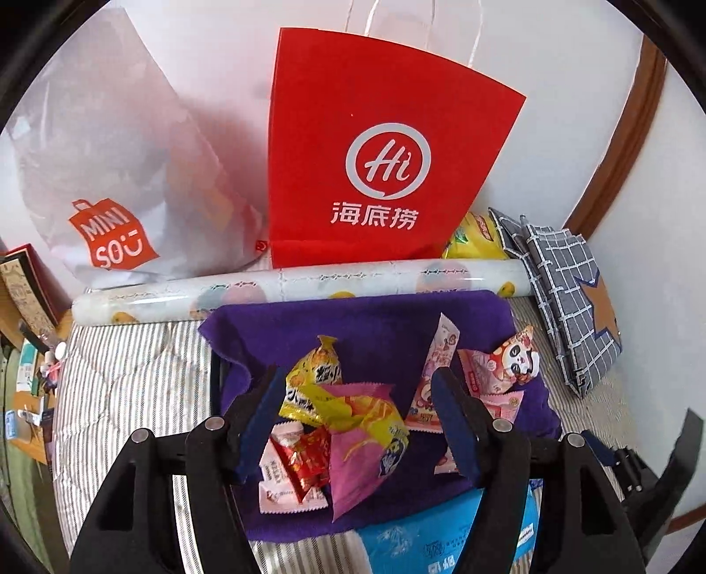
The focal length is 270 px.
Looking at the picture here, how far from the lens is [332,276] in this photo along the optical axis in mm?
275

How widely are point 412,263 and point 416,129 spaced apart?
0.153 m

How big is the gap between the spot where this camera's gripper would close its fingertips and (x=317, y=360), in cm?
7.5

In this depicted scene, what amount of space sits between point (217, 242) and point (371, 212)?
0.544 ft

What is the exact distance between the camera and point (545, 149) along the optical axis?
360mm

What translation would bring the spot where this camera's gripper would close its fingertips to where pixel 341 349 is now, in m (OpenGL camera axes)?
(-0.017, -0.015, -0.140)

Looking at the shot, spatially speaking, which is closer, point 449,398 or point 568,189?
point 449,398

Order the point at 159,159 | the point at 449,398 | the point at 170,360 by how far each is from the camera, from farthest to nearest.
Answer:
the point at 170,360, the point at 159,159, the point at 449,398

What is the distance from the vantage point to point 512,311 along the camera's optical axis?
14.61 inches

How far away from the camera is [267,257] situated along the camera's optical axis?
0.334 m

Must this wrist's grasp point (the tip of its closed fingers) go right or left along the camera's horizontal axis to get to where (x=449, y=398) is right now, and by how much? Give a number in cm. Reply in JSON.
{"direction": "right", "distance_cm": 3.3}

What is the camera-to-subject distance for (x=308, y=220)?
0.274 meters

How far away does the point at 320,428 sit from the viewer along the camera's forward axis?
0.201m

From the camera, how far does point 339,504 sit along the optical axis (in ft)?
0.431

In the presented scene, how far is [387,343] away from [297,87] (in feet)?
0.848

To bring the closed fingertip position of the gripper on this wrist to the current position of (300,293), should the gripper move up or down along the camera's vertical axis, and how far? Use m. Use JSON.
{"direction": "up", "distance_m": 0.042}

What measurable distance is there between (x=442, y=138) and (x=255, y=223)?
247mm

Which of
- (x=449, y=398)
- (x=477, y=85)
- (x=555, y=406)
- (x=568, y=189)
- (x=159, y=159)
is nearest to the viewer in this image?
(x=449, y=398)

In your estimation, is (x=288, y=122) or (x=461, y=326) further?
(x=461, y=326)

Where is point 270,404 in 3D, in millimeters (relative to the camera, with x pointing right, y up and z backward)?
(-32, -38, -90)

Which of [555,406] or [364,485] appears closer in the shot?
[364,485]

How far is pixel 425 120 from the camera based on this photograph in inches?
7.76

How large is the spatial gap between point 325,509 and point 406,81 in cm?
35.0

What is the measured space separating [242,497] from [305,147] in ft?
0.963

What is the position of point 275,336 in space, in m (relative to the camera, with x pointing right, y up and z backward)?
(-0.082, -0.035, -0.258)

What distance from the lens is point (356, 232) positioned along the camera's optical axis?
29.6cm

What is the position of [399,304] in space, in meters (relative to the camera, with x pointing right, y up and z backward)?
(0.044, -0.004, -0.294)
